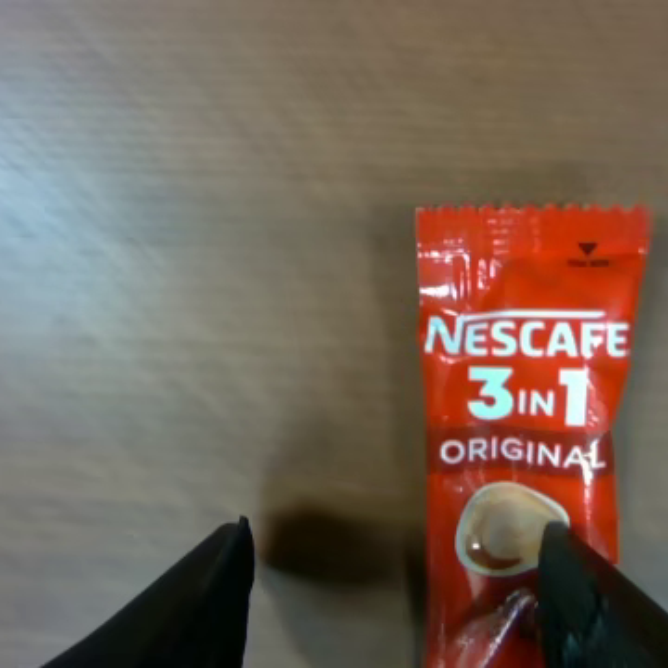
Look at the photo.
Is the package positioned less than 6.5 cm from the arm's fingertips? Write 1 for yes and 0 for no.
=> 1
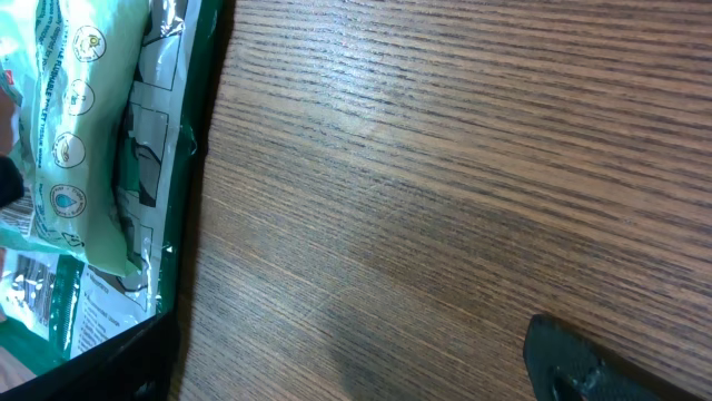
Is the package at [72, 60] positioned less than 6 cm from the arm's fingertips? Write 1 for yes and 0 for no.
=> 0
